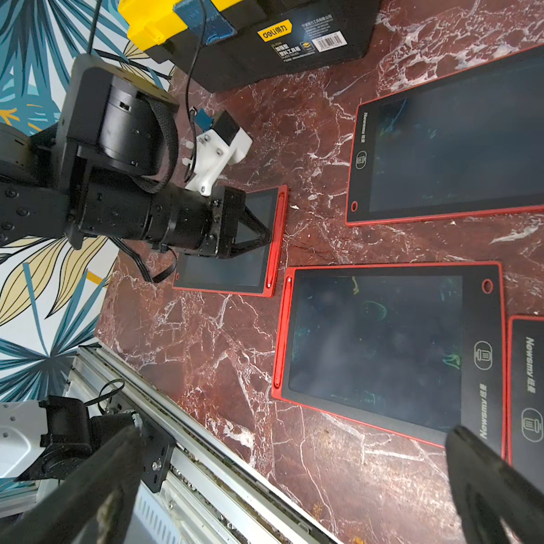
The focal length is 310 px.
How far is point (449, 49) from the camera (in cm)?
32.1
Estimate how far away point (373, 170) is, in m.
0.339
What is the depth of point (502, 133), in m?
0.270
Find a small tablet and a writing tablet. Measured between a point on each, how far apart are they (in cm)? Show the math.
Small tablet: at (391, 335), depth ≈ 28.9 cm
Writing tablet: at (509, 137), depth ≈ 26.7 cm
Offset across the image ≈ 19.2 cm
Depth offset = 28.9 − 26.7 = 2.2 cm
Total distance = √(offset across the image² + depth offset²) = √(19.2² + 2.2²) = 19.3 cm
